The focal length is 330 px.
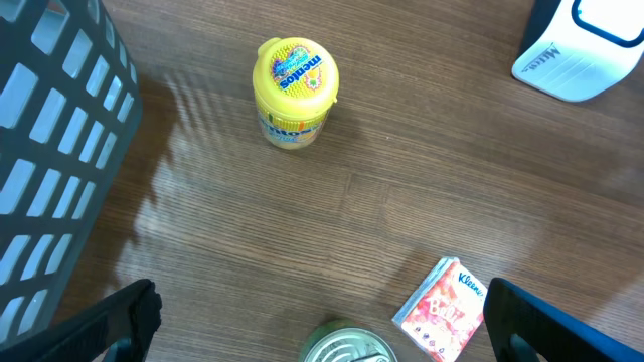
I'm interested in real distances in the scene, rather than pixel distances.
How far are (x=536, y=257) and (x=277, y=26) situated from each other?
33.3cm

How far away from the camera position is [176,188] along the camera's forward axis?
10.79 inches

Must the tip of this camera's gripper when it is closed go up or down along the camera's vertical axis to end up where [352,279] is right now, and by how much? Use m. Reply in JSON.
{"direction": "down", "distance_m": 0.050}

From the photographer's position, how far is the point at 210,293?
262mm

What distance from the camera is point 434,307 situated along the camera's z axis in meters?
0.255

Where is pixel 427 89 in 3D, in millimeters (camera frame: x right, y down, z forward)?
(105, -92, 325)

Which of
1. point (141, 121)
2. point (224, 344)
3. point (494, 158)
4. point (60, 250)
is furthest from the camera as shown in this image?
point (494, 158)

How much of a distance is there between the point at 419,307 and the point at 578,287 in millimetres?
175

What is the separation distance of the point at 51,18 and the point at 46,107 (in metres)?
0.040

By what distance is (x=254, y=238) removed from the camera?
275 mm

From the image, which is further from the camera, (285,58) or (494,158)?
(494,158)

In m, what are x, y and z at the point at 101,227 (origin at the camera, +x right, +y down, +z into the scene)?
(-0.178, 0.037, 0.260)

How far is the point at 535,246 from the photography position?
30.9 centimetres

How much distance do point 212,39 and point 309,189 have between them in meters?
0.168

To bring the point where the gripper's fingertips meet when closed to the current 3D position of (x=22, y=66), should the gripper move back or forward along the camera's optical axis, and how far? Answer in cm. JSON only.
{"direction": "forward", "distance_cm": 3.7}

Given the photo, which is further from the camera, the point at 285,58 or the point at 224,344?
the point at 224,344

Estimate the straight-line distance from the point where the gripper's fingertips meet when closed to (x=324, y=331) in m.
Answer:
0.179

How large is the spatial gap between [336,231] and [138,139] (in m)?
0.188

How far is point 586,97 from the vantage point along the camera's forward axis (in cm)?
32.9

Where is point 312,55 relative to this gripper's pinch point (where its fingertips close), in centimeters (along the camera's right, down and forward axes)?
(-0.5, -11.5, 11.5)

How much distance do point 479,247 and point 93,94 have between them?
0.321 metres

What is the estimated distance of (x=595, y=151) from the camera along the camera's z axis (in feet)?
1.109

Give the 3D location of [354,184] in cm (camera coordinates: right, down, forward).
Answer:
(2.9, 0.2, 29.6)

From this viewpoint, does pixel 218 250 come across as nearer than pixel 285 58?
No

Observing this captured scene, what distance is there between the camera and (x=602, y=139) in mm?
342

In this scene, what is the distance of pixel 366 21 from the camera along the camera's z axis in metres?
0.330

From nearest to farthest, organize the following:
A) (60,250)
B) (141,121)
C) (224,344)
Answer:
(60,250)
(224,344)
(141,121)
